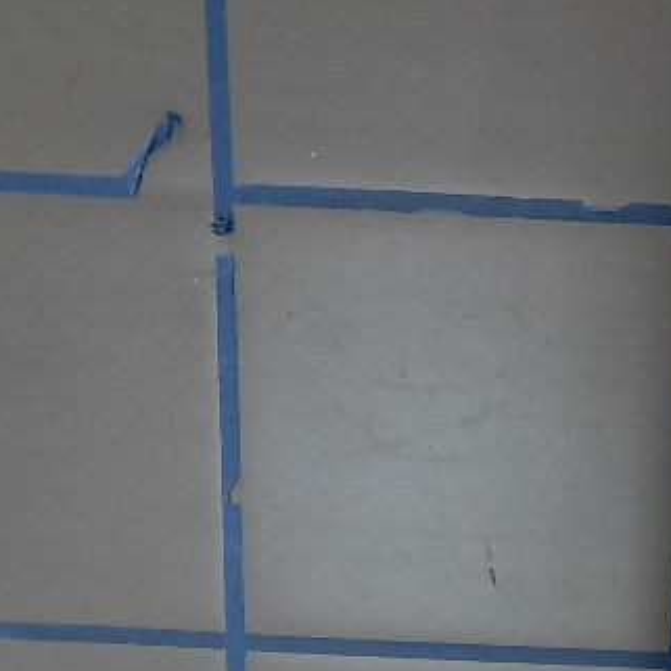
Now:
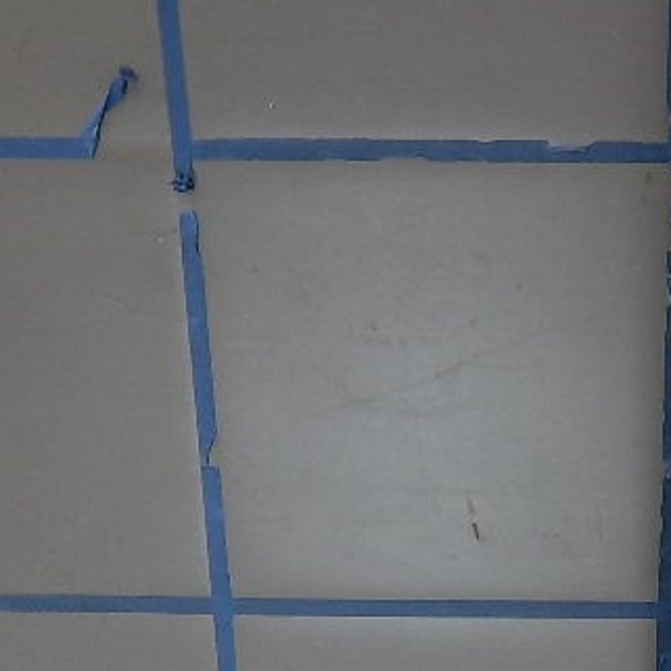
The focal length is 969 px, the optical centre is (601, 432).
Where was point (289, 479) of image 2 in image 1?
[310, 519]
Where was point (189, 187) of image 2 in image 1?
[228, 229]
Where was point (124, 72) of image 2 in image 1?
[170, 116]
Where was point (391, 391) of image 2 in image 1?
[417, 437]
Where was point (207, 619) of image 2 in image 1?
[220, 654]
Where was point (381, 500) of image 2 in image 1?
[401, 543]
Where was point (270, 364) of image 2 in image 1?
[298, 406]
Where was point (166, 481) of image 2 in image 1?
[188, 516]
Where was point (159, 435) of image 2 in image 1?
[184, 471]
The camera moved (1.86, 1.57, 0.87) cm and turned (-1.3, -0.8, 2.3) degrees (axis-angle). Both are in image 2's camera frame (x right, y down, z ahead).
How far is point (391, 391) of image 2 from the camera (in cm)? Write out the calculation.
Match in image 1: (417, 437)
Lens distortion: small
Corrected for the turn = (417, 437) rotated by (1.3, 0.8, -2.3) degrees = (431, 422)
Disparity in x = 431 - 391 = 40 px
Pixels from centre = 431 - 601 = -170 px
Depth = (focal length * move right - pixels from centre * move ahead) / disparity = (969 * 1.86 - (-170) * 0.87) / 40 = (1802.34 - (-147.9)) / 40 = 1950.24 / 40 = 48.8 cm
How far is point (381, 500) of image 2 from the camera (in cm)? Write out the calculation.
Match in image 1: (401, 543)
Lens distortion: small
Corrected for the turn = (401, 543) rotated by (1.3, 0.8, -2.3) degrees = (420, 528)
Disparity in x = 420 - 381 = 39 px
Pixels from centre = 420 - 601 = -181 px
Depth = (focal length * move right - pixels from centre * move ahead) / disparity = (969 * 1.86 - (-181) * 0.87) / 39 = (1802.34 - (-157.47)) / 39 = 1959.81 / 39 = 50.3 cm
